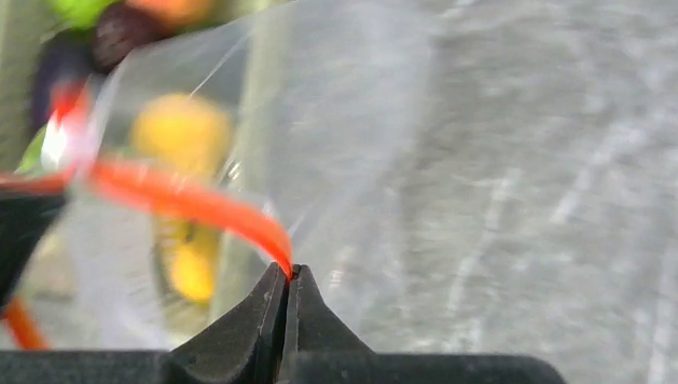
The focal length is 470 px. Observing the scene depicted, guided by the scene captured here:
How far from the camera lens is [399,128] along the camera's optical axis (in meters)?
0.370

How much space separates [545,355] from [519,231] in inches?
3.68

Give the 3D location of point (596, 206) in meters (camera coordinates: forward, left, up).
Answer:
(0.348, -0.185, -0.011)

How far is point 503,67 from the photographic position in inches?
14.23

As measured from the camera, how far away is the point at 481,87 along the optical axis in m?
0.363

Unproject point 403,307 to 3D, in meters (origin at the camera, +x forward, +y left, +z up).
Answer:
(0.365, -0.050, -0.091)

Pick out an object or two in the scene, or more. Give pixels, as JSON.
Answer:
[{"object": "zipper", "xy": [187, 199]}]

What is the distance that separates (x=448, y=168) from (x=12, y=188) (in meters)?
0.284

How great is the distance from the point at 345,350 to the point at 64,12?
38.6 centimetres

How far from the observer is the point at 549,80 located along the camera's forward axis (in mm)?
356

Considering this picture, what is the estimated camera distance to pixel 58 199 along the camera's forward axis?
0.759ft

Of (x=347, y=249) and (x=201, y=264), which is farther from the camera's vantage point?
(x=347, y=249)

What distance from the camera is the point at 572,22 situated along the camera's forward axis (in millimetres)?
356

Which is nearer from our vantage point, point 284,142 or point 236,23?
point 236,23

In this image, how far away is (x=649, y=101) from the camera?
1.136 ft

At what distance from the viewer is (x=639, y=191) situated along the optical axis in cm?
34.5

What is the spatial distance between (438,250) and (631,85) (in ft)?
0.587
